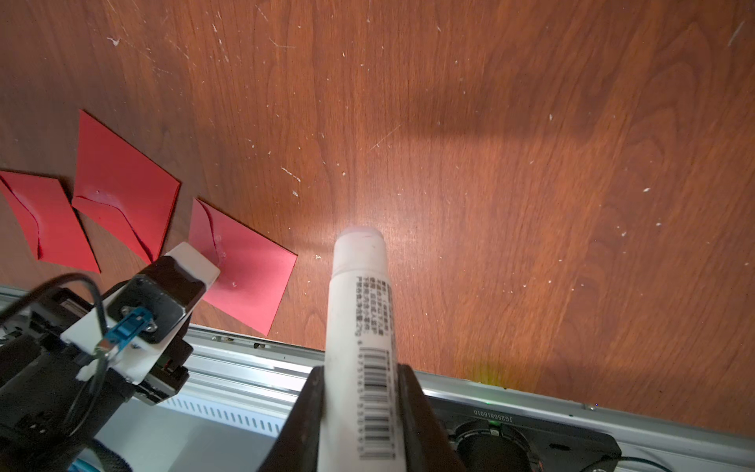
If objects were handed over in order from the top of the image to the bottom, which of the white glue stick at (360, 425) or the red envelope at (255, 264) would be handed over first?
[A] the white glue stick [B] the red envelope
B
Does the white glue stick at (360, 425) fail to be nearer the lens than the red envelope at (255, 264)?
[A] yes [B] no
B
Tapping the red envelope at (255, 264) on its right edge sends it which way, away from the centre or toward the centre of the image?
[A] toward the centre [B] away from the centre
B
